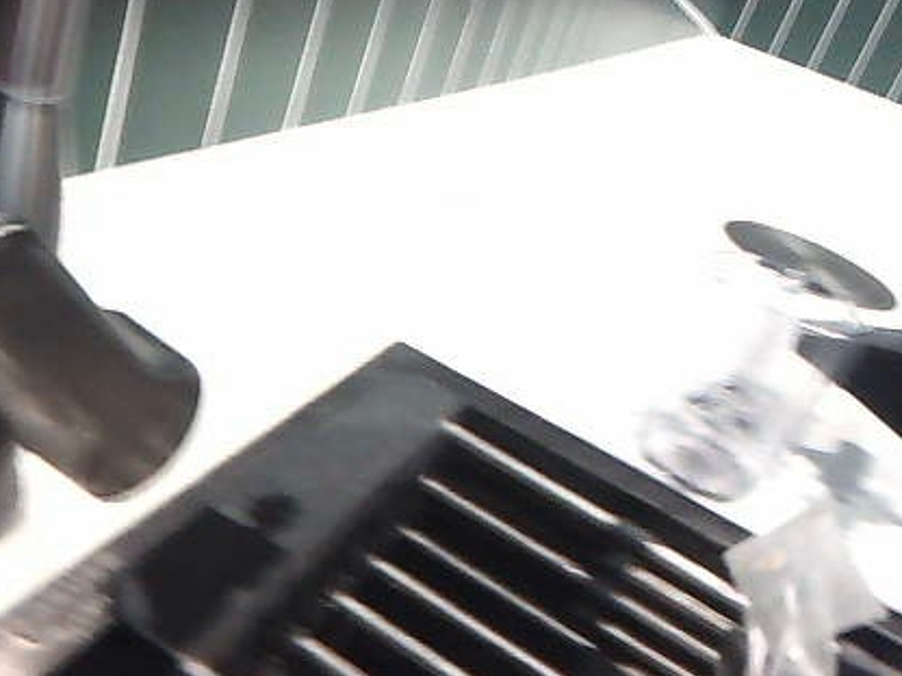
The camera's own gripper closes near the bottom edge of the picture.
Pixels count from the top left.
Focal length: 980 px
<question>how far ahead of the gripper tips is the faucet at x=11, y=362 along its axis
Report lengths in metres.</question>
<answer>Approx. 0.110m</answer>
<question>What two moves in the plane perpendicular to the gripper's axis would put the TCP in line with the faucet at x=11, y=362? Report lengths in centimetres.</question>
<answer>Left 8.0cm; down 4.1cm</answer>
